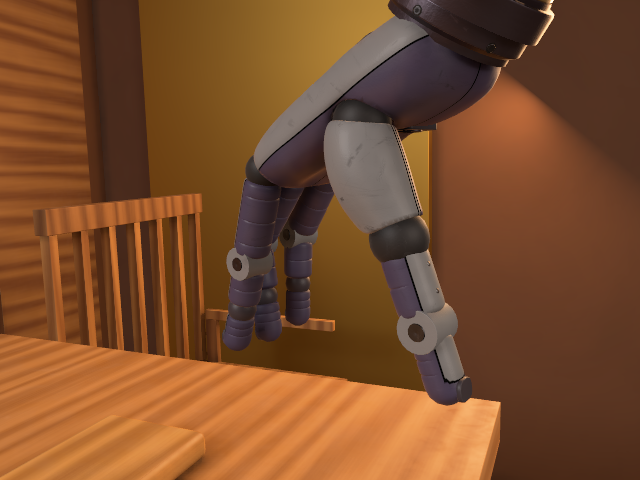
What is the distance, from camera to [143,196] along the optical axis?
99.08 inches

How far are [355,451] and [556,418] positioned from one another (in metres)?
1.464

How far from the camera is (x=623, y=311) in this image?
182.9cm

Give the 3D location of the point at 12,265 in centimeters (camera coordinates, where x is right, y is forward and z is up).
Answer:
(-115.6, 216.6, -9.6)

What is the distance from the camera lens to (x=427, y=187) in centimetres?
196.2

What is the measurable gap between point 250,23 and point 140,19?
511 mm

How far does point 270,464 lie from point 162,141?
1.877m

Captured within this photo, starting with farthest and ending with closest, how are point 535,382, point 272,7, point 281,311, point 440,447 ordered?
1. point 281,311
2. point 272,7
3. point 535,382
4. point 440,447

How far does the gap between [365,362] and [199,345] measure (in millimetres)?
633

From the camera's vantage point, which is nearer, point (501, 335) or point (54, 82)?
point (501, 335)

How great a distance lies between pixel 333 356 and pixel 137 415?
1373 mm

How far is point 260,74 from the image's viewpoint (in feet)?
7.056

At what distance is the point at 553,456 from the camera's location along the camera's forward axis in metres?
1.976

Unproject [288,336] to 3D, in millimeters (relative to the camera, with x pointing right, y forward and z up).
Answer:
(-123, 2255, -377)

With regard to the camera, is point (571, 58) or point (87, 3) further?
point (87, 3)

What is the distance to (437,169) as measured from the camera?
2000 mm

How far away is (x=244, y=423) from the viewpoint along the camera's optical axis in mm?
833

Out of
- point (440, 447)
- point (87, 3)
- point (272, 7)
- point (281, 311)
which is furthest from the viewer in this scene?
point (87, 3)

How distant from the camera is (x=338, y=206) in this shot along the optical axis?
6.886 ft

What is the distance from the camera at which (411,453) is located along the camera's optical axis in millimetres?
737

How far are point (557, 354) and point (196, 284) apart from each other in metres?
1.215

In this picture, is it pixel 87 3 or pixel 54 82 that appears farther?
pixel 87 3

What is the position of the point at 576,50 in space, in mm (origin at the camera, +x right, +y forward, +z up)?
(793, 1783, 586)
